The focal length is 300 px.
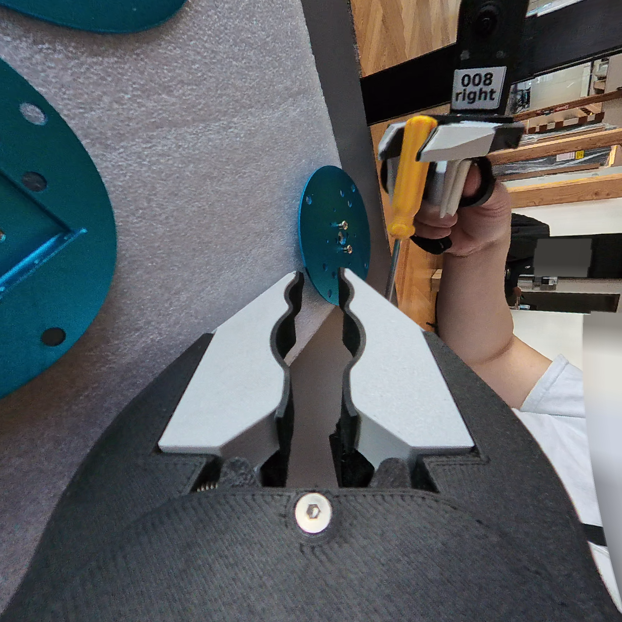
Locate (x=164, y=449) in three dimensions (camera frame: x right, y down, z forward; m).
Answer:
(-0.030, 0.029, 0.066)

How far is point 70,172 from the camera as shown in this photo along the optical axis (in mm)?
74

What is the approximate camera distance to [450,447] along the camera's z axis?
2.50 inches

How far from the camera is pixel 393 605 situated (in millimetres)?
42

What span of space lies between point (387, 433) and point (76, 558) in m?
0.06

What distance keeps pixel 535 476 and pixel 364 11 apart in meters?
2.30

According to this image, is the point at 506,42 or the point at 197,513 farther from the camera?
the point at 506,42

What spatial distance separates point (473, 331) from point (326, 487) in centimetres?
29.3

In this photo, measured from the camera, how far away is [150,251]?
95 millimetres

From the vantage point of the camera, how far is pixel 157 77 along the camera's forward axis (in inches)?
3.65

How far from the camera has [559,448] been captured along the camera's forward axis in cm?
31.8

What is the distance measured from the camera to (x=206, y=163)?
10.9cm

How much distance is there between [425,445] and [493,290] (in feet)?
1.16

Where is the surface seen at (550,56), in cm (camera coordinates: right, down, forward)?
(33.2, -35.3, 39.5)

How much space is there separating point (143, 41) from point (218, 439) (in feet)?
0.37

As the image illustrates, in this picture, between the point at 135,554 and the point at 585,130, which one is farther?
the point at 585,130

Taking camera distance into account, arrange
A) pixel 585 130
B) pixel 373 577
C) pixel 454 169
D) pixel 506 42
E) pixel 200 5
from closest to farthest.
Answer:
1. pixel 373 577
2. pixel 200 5
3. pixel 454 169
4. pixel 506 42
5. pixel 585 130

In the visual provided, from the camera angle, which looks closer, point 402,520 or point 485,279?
point 402,520

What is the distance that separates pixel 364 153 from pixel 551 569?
0.737 feet

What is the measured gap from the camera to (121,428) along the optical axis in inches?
2.78

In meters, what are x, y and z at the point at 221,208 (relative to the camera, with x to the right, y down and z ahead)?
(-0.033, -0.039, 0.115)

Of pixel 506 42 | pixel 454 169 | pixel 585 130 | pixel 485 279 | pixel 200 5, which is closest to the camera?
pixel 200 5

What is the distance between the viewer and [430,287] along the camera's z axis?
3201mm
